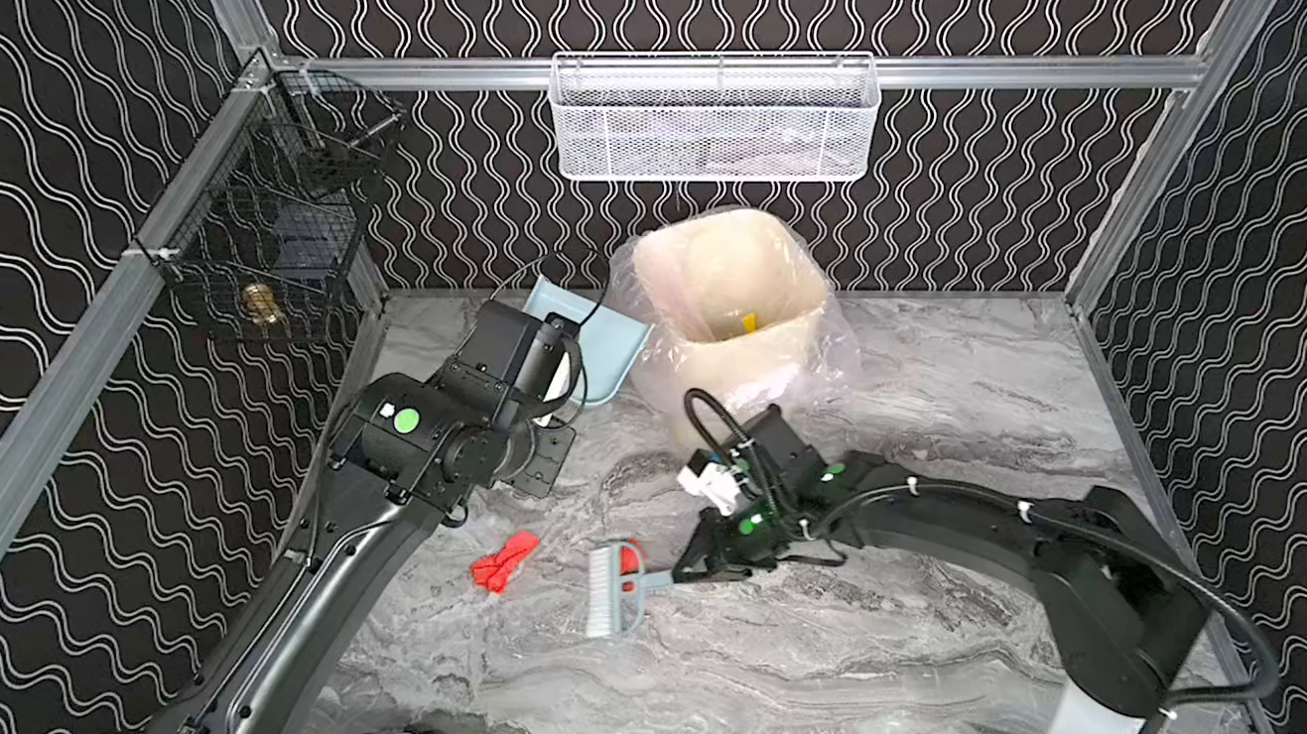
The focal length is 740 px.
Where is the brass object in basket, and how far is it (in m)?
(261, 302), 0.832 m
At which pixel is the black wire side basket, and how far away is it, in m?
(273, 231), 0.932 m
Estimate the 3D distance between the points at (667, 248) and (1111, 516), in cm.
59.3
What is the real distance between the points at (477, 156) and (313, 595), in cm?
80.9
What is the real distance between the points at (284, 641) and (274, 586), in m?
0.031
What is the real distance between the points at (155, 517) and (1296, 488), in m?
1.206
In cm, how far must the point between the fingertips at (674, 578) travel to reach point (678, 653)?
10.3
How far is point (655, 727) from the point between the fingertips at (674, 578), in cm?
16.3
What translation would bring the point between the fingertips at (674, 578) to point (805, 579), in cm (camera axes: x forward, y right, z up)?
9.0, 16.1, -2.6
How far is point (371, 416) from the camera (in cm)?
44.7
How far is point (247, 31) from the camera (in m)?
0.887
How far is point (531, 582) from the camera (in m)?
0.920
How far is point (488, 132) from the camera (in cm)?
104.5
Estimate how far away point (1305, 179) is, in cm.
80.0
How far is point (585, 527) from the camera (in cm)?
97.2
